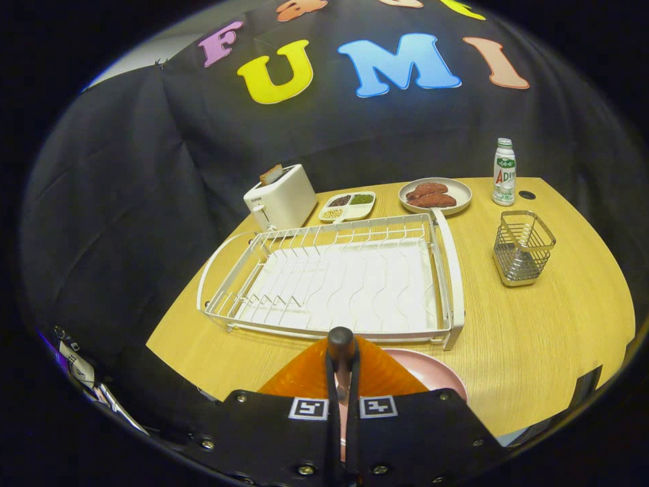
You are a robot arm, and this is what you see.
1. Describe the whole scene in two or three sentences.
A gripper reaches towards a light wooden table with an empty white dish rack in the middle and kitchen items around it. Behind the table hangs a dark curtain decorated with large colourful letters. The view is through a wide fisheye lens.
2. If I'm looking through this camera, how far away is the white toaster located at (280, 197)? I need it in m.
0.553 m
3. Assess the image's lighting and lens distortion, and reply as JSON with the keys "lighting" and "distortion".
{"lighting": "bright and fairly even on the table", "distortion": "strong fisheye with dark corners"}
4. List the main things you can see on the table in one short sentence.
A white dish rack, a toaster, a divided tray of food, plates, a bottle and a metal wire basket are on the table.
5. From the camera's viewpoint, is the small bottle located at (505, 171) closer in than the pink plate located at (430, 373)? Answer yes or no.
no
